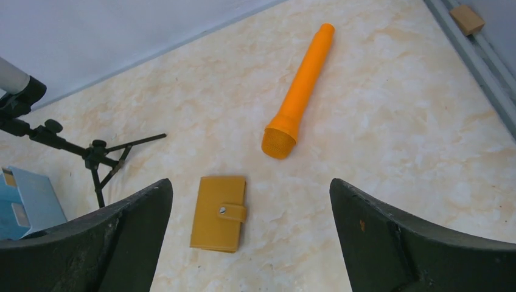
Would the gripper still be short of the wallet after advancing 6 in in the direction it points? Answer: No
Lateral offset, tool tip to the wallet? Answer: Left by 1.9 in
